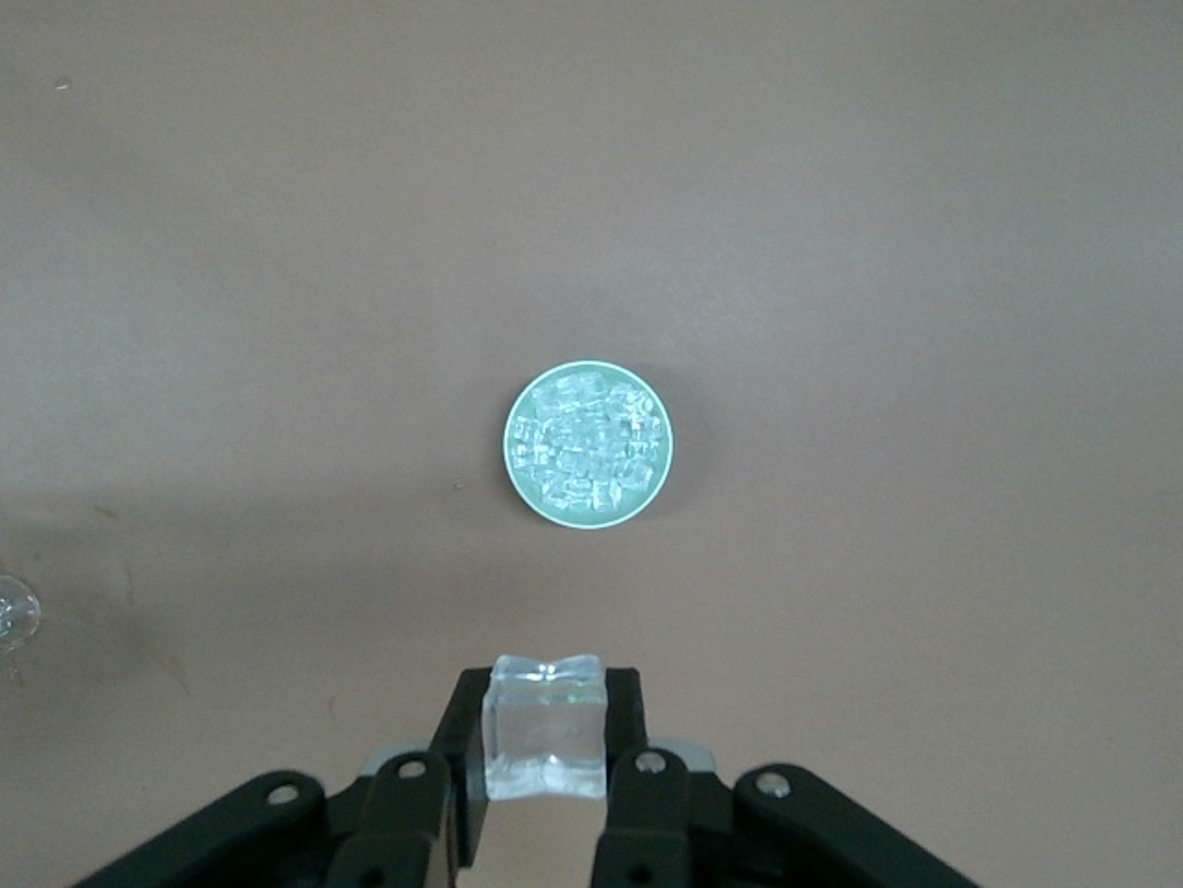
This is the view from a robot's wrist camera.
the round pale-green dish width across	135 mm
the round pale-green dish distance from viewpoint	580 mm
